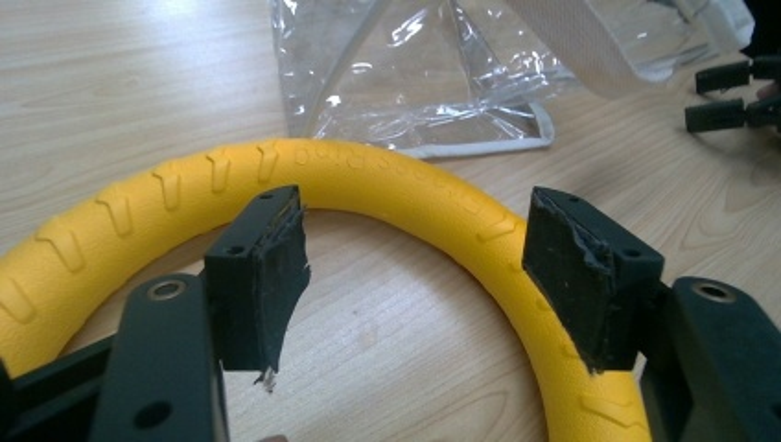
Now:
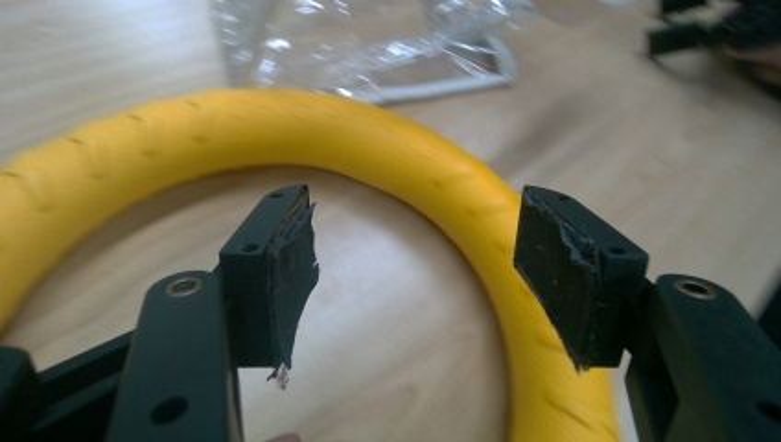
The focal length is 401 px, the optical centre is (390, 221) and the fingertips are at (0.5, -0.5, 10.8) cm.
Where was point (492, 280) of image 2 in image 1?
[524, 325]
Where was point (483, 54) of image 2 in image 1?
[524, 118]
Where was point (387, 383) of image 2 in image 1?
[421, 436]
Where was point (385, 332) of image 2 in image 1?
[420, 380]
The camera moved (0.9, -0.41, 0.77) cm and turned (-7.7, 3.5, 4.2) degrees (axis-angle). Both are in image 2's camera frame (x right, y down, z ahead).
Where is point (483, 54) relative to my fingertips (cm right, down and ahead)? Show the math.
Same point in image 1: (524, 118)
Lens distortion: small, but the point shifts too little to triangulate reliably
Depth ~ 31.1 cm
Right of the camera = (x - centre x) * depth / focal length = (483 - 390) * 31.1 / 401 = 7.2 cm
Down from the camera = (y - centre y) * depth / focal length = (54 - 221) * 31.1 / 401 = -13.0 cm
Offset = (right, down, depth) - fingertips = (7.2, -13.0, 31.1) - (0.5, -0.5, 10.8) = (6.7, -12.5, 20.3) cm
Would closing now pinch that exact spot? no
